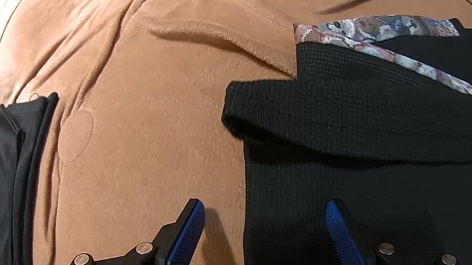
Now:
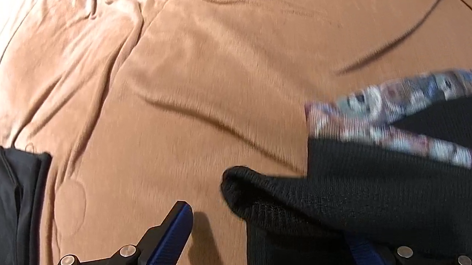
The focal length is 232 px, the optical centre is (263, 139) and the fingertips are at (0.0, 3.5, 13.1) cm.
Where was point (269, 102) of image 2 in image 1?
[263, 30]
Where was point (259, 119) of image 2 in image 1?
[256, 40]
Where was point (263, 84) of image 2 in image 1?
[258, 18]
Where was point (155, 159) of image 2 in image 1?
[165, 77]
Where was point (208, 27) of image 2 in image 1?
out of view
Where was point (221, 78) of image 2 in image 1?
[225, 16]
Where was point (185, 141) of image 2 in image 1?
[193, 60]
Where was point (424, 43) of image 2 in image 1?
out of view
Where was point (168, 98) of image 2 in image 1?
[180, 28]
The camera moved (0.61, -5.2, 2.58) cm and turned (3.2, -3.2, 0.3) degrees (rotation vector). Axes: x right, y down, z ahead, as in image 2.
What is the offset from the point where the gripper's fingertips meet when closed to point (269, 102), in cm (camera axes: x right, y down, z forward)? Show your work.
Same point in image 1: (263, 30)
Lens distortion: too large to triangulate
Depth ≈ 14.7 cm
Right of the camera = (x − centre x) × depth / focal length = (269 − 263) × 14.7 / 232 = 0.4 cm
Down from the camera = (y − centre y) × depth / focal length = (102 − 139) × 14.7 / 232 = -2.3 cm
Offset = (right, down, depth) − fingertips = (0.4, -2.3, 14.7) − (0.0, 3.5, 13.1) = (0.4, -5.8, 1.6) cm
Between the fingers? no
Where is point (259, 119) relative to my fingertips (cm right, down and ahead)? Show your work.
Same point in image 1: (256, 40)
Lens distortion: too large to triangulate
Depth ≈ 14.2 cm
Right of the camera = (x − centre x) × depth / focal length = (259 − 263) × 14.2 / 232 = -0.2 cm
Down from the camera = (y − centre y) × depth / focal length = (119 − 139) × 14.2 / 232 = -1.2 cm
Offset = (right, down, depth) − fingertips = (-0.2, -1.2, 14.2) − (0.0, 3.5, 13.1) = (-0.2, -4.7, 1.1) cm
Between the fingers? no
